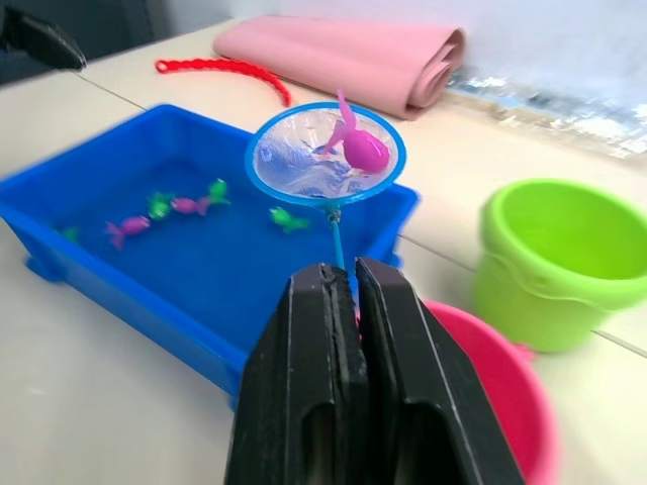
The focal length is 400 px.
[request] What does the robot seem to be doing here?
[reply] It seems to be scooping toy fish out of a blue tray with a small net.
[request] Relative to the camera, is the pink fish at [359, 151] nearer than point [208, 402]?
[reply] yes
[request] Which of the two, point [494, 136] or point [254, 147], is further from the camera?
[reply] point [494, 136]
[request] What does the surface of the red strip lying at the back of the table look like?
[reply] Bumpy, like a braid
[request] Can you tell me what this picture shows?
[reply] A black gripper holds a small blue-rimmed net with a pink toy fish on it, near a blue tray of pink and green toys, a green bucket, a pink container and a rolled pink cloth on a light tabletop.
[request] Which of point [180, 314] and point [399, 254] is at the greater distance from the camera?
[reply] point [399, 254]
